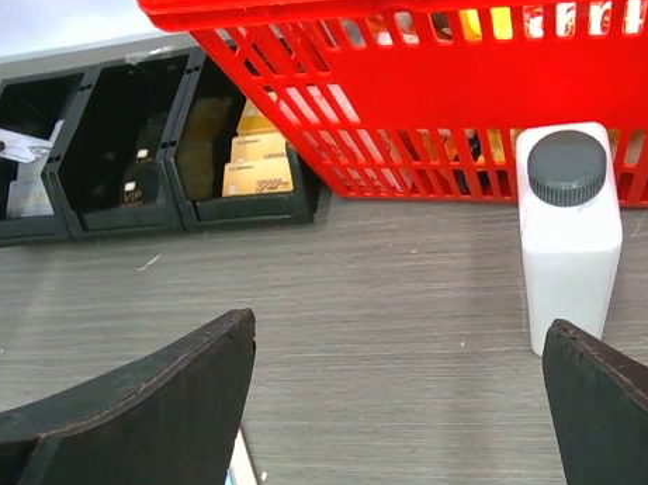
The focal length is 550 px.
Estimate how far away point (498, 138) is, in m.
0.371
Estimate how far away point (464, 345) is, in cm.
40.6
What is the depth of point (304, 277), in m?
0.466
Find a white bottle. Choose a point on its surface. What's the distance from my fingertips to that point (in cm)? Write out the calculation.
Where the fingertips would meet: pixel (395, 330), depth ≈ 14.9 cm
White bottle: pixel (569, 222), depth ≈ 24.9 cm
Forward = object depth - fingertip depth = 24.9 - 14.9 = 10.0 cm
Right of the fingertips ≈ 7.7 cm
Down from the fingertips ≈ -3.7 cm
Straight-line distance = √(forward² + right² + down²) = √(10.0² + 7.7² + (-3.7)²) = 13.2 cm
